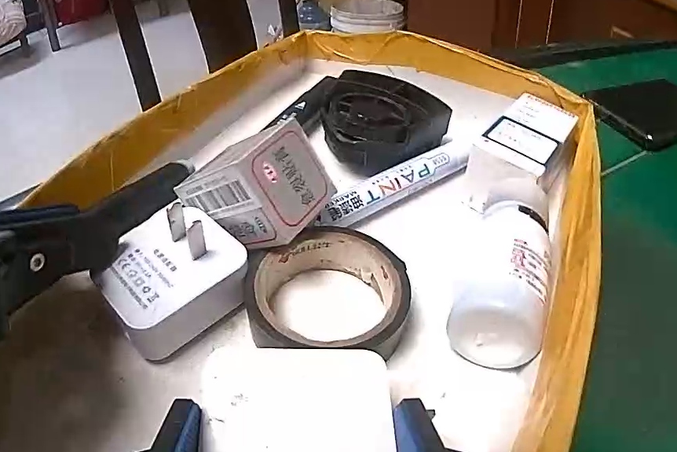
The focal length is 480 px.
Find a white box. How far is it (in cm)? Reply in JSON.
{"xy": [267, 185], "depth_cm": 16.0}
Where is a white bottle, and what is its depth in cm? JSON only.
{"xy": [498, 313], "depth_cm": 14.4}
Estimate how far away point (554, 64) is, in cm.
35.6
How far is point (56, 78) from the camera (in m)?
2.418
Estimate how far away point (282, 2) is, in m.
0.829
